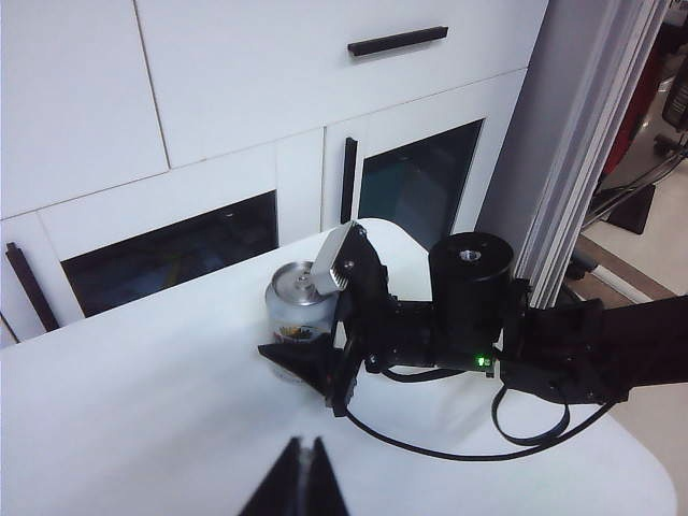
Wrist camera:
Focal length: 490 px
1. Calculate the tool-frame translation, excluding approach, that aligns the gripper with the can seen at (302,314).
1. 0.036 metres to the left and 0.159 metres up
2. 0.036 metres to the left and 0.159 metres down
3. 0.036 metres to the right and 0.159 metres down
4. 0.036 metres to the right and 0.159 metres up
2
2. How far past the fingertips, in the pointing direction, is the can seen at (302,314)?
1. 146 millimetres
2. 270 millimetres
2
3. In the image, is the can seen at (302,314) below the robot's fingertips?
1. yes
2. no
2
